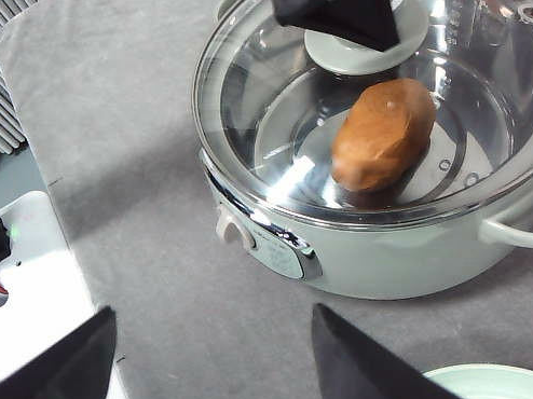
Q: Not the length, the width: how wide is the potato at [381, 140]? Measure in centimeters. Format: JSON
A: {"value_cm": 5.9}
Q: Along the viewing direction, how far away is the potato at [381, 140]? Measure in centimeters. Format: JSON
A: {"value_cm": 32.7}
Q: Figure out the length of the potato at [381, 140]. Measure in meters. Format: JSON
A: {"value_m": 0.090}
